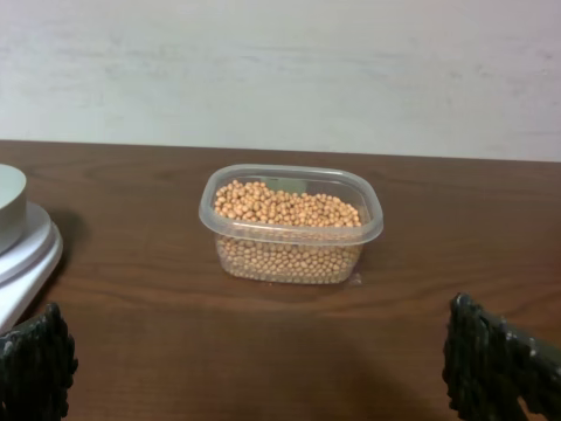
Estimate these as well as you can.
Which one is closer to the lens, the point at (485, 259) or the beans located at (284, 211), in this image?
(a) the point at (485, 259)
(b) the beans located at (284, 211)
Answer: b
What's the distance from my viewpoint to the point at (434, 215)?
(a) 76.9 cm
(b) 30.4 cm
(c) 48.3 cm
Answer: c
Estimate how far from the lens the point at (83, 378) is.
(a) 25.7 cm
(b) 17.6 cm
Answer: a
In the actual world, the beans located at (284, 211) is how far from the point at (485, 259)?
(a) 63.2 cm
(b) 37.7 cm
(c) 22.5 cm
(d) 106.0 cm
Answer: c
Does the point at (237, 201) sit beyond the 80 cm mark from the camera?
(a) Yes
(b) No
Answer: b
